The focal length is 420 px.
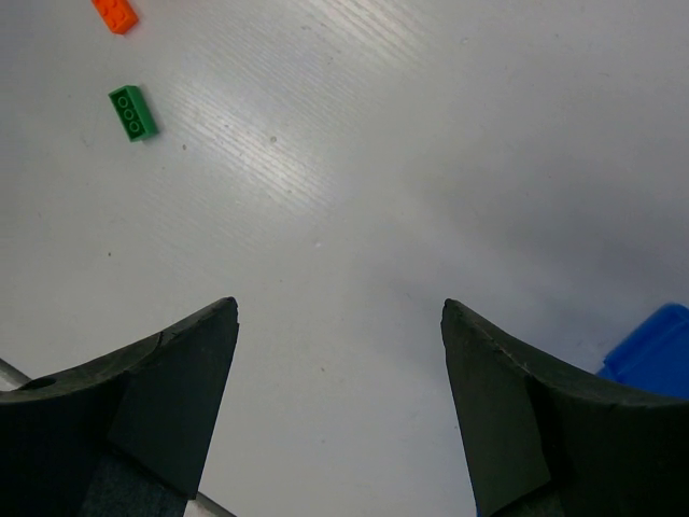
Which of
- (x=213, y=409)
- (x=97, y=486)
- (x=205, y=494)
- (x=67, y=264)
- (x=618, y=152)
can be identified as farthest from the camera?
(x=205, y=494)

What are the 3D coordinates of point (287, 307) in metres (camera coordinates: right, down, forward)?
(-0.047, 0.037, 0.304)

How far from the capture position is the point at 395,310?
0.287 metres

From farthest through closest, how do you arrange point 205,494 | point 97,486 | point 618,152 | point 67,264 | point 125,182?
point 205,494 → point 67,264 → point 125,182 → point 618,152 → point 97,486

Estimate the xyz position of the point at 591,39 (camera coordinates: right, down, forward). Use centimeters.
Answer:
(12.2, -11.1, 21.4)

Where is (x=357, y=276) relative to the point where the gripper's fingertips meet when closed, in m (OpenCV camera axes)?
(0.009, -0.005, 0.135)

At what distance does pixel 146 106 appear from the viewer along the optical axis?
0.900ft

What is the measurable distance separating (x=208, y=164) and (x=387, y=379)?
0.640 feet

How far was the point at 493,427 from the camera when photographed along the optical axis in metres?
0.094

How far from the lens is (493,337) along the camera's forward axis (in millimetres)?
106

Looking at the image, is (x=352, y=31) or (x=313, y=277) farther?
(x=313, y=277)

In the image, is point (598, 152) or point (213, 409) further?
point (598, 152)

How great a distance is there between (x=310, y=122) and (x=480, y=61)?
0.335 ft

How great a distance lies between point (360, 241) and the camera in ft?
0.905

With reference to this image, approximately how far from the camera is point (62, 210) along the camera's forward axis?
0.317 meters

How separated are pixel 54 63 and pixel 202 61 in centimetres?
10.9

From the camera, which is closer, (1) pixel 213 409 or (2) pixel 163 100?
(1) pixel 213 409

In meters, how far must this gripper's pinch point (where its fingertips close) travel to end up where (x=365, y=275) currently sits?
0.135

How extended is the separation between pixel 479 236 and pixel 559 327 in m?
0.079

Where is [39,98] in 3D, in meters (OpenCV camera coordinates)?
(-0.217, -0.109, 0.289)

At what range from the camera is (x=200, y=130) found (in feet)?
0.897

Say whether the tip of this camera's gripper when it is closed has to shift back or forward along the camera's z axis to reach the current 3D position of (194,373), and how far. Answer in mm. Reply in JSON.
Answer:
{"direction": "back", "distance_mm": 38}

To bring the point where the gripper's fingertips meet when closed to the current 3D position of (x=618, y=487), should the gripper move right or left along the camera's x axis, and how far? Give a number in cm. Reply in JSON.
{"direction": "right", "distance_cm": 4.0}

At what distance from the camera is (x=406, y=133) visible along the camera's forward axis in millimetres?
248

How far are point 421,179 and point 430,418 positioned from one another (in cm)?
17.6

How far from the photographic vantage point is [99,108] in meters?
0.282

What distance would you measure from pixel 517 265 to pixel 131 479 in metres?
0.233
